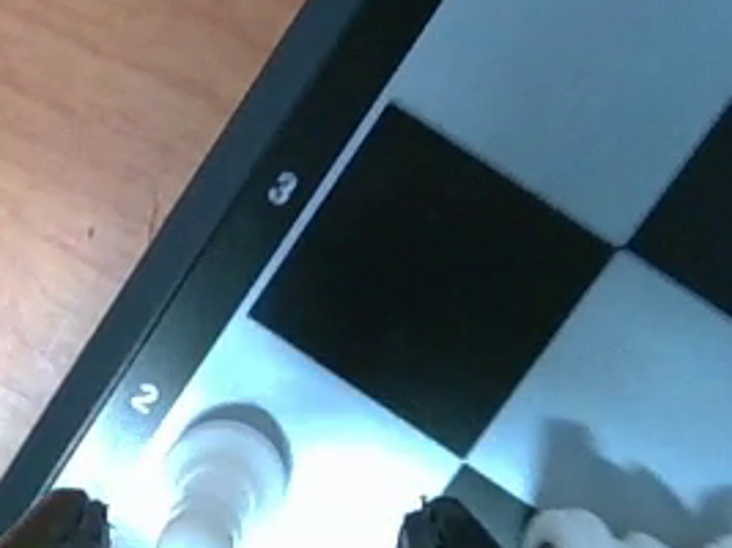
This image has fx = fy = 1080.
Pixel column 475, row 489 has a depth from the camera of 13.5 cm.
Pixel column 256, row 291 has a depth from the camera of 13.1 cm.
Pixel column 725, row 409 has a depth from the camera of 13.1 cm.
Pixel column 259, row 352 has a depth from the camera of 13.2 cm.
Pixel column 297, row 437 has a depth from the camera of 13.4 cm.
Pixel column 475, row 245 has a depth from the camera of 12.8 cm.
